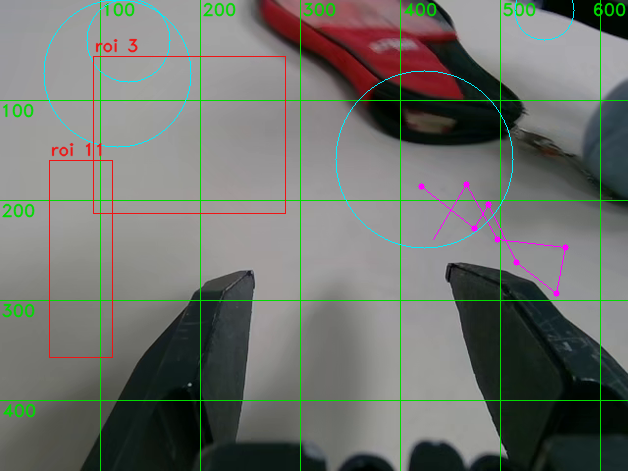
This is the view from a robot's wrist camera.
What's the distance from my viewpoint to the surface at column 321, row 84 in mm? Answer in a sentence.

I'd estimate 249 mm.

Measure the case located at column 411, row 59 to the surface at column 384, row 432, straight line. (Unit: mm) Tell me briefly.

Roughly 224 mm.

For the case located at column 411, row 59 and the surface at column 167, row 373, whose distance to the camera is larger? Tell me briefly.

The case located at column 411, row 59.

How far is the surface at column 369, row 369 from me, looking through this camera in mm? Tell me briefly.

Roughly 127 mm.

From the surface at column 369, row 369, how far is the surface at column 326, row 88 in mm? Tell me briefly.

~183 mm

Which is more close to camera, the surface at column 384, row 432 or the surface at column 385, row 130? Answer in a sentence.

Pretty sure it's the surface at column 384, row 432.

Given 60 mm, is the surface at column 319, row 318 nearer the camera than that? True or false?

false

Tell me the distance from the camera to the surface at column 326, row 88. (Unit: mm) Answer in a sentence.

I'd say 246 mm.

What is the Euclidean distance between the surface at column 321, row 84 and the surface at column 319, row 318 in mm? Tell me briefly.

170 mm or so.

